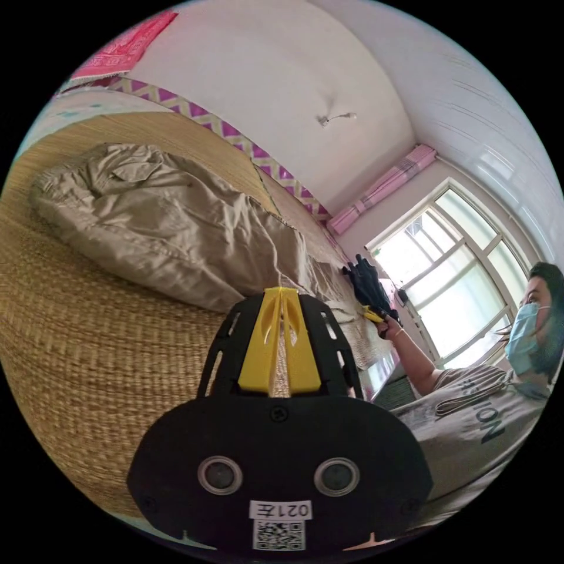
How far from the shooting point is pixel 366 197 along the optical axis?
2142 millimetres

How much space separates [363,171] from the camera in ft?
6.75

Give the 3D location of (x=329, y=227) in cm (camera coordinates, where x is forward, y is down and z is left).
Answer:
(262.5, -100.3, -76.1)

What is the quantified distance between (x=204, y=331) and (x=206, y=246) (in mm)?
132

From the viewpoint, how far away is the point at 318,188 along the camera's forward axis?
7.223 ft

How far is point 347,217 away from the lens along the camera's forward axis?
7.629ft

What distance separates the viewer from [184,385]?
0.459ft

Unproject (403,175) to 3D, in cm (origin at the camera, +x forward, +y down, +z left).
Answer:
(177.9, -169.5, -182.1)

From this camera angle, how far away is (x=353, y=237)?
2.38 metres

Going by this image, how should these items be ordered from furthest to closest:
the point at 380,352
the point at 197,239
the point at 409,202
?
the point at 409,202, the point at 380,352, the point at 197,239

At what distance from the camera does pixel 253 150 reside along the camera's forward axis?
61.68 inches

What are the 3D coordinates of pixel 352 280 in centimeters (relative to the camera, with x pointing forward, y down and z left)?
(106.6, -4.1, -46.2)

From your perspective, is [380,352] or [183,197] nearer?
[183,197]

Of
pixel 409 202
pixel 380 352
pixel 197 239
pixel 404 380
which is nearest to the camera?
pixel 197 239

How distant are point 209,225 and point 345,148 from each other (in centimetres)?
253.8

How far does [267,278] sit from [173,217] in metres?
0.19

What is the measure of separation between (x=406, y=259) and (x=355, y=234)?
2.871 ft

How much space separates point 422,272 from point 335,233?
4.860 feet

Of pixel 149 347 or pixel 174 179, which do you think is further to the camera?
pixel 174 179

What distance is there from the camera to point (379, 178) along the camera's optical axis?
85.27 inches

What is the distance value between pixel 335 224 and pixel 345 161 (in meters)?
0.98

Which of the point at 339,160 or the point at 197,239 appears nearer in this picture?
the point at 197,239

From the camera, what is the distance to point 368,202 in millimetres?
2150
